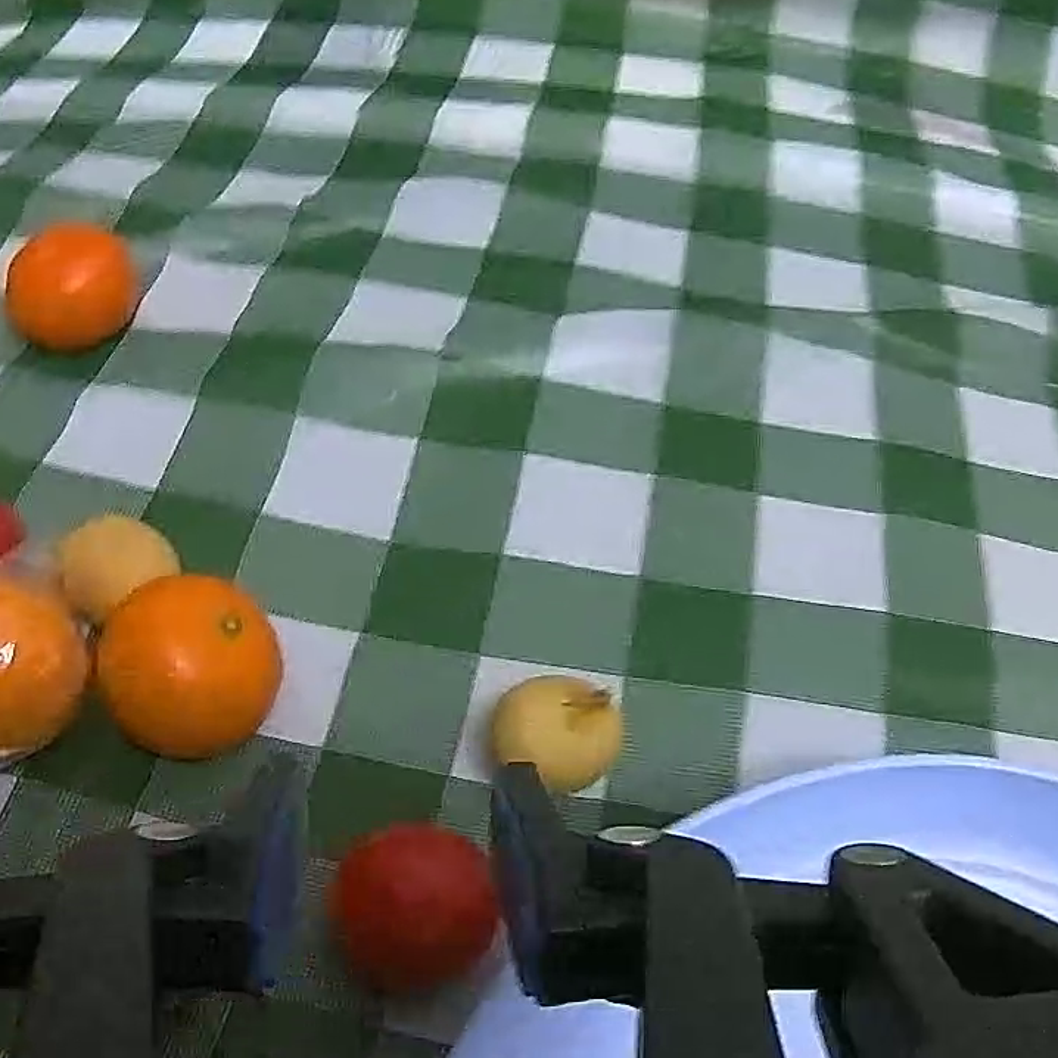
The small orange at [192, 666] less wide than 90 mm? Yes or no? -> Yes
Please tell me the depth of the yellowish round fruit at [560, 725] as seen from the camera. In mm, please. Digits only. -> 216
